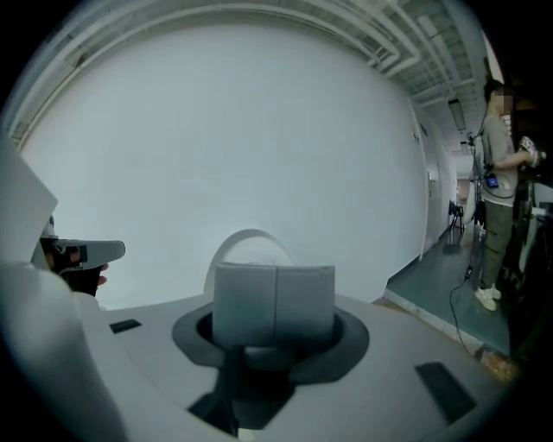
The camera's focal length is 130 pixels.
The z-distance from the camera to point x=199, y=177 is 46.6 cm.
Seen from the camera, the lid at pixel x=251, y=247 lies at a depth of 48.5 cm.
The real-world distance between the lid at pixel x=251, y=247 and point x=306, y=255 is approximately 29.4 cm.
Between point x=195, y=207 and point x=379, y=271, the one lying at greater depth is point x=379, y=271.
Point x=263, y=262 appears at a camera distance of 46.3 cm.
